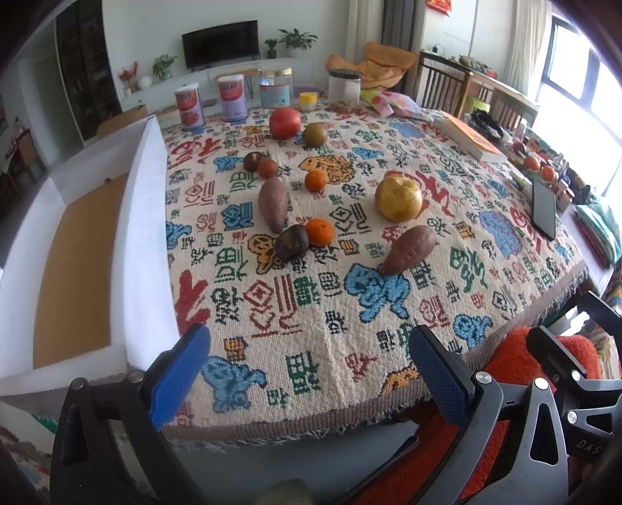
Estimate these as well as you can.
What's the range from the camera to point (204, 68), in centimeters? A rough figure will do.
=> about 196 cm
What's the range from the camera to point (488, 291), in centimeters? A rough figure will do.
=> about 25 cm
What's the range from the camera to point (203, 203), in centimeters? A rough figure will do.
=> about 33 cm
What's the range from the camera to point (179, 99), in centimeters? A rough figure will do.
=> about 43 cm
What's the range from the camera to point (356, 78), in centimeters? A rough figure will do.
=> about 48 cm
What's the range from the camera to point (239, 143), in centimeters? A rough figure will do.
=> about 44 cm
